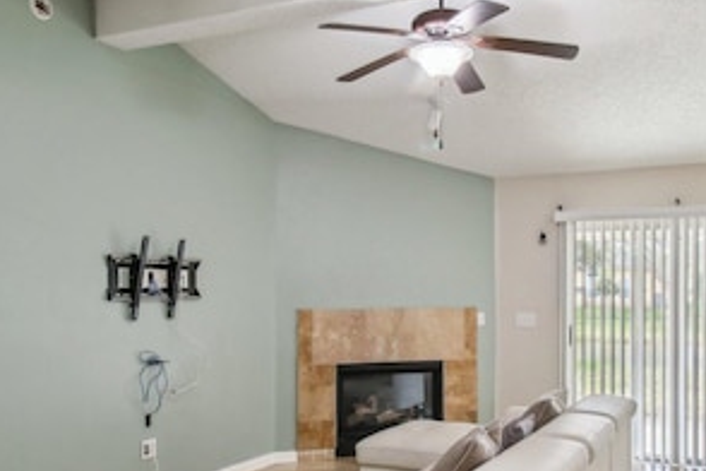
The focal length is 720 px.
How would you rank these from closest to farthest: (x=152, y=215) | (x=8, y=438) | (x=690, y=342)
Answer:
(x=8, y=438), (x=152, y=215), (x=690, y=342)

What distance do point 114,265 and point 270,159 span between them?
172 centimetres

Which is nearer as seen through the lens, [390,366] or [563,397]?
[563,397]

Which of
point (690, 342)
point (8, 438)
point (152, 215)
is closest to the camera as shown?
point (8, 438)

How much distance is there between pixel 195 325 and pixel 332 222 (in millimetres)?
1490

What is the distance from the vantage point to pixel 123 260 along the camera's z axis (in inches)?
164

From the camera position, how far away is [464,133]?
522 cm

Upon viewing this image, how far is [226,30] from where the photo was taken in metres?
3.73

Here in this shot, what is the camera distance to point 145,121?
441 cm

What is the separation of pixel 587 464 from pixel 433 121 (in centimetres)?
162

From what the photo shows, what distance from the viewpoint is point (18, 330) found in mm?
3617

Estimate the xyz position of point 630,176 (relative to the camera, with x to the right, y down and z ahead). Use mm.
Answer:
(2254, -464, 5852)

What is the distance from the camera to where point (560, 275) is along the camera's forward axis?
6.07m

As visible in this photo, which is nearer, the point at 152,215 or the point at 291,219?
the point at 152,215

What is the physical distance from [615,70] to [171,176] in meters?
2.68

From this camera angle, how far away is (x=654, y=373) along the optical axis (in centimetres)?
554

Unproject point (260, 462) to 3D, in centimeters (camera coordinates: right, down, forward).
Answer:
(-68, 167, 518)

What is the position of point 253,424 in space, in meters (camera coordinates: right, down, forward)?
(-0.72, 1.38, 5.17)

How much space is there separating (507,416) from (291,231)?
2537 millimetres

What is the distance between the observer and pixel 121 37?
13.1 feet

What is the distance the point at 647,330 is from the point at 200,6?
408 centimetres

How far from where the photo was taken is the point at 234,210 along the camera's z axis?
16.7ft

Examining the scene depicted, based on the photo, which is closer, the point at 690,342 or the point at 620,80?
the point at 620,80
